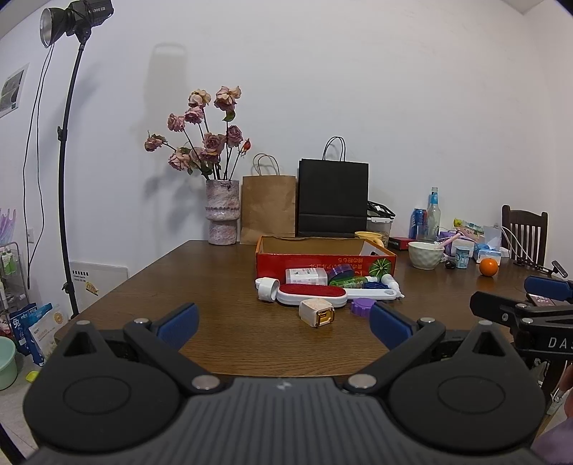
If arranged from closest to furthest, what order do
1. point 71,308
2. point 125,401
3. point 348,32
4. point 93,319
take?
1. point 125,401
2. point 93,319
3. point 348,32
4. point 71,308

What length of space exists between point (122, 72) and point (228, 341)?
4.330 ft

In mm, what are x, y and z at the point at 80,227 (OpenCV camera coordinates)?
(-1044, -59, 1060)

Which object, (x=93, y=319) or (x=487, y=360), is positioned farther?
(x=93, y=319)

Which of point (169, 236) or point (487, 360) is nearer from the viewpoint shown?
point (487, 360)

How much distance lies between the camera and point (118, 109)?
96.3 centimetres

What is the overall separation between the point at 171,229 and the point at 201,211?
15.8 centimetres

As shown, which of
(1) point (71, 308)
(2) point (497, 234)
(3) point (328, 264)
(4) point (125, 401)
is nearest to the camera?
(4) point (125, 401)

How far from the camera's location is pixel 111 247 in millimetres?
1083

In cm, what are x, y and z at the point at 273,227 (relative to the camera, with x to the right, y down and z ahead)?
(-4.8, -4.3, 99.0)

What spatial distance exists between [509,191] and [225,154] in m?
1.445

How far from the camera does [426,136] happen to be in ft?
3.283

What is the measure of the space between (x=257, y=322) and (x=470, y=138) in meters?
1.263

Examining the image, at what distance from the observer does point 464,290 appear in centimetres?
54.8

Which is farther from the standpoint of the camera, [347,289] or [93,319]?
[347,289]

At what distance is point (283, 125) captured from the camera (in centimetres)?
99.8

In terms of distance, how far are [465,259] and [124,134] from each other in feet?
4.765

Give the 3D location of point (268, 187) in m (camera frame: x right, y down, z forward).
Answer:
(-0.067, -0.194, 0.992)

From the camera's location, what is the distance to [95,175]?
3.335 ft

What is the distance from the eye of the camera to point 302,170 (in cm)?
93.5

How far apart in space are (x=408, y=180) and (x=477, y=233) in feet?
1.383

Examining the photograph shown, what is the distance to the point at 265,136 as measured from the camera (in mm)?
1005

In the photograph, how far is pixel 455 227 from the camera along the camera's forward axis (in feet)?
3.318
